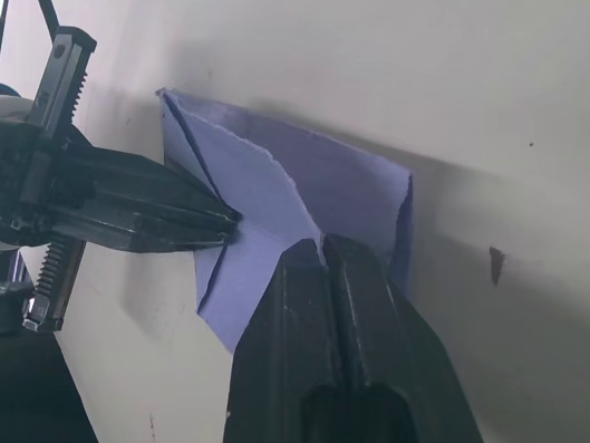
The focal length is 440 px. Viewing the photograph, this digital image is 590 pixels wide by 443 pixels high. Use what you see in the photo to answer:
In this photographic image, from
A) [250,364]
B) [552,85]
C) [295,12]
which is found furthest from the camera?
[295,12]

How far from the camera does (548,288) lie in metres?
0.084

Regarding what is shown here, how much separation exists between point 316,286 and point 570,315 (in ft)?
0.157

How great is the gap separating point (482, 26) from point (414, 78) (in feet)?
0.060

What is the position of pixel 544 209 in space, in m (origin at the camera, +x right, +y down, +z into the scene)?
(0.048, -0.002, 0.085)

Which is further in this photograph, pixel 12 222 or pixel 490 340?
pixel 12 222

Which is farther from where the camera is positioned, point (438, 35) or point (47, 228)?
point (47, 228)

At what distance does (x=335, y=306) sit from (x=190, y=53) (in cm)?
16.5

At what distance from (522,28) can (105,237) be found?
14.1 centimetres

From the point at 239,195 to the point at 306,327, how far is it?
7.3cm

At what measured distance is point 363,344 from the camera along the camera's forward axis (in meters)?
0.063

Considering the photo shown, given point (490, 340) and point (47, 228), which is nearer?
point (490, 340)

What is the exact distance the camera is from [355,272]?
7.6 centimetres

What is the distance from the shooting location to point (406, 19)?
0.109 meters

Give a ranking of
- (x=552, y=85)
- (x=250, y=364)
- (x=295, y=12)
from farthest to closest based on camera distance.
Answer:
(x=295, y=12), (x=552, y=85), (x=250, y=364)

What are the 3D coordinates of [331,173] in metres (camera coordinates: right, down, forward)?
(0.010, -0.013, 0.114)

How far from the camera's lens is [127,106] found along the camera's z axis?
24.1 cm

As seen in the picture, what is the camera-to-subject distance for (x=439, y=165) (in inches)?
3.91

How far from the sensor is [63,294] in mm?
183

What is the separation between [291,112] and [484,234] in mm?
71

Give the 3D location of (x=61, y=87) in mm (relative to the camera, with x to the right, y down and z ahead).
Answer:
(-90, -52, 163)

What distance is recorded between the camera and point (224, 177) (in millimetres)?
134

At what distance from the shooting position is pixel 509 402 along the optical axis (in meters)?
0.087
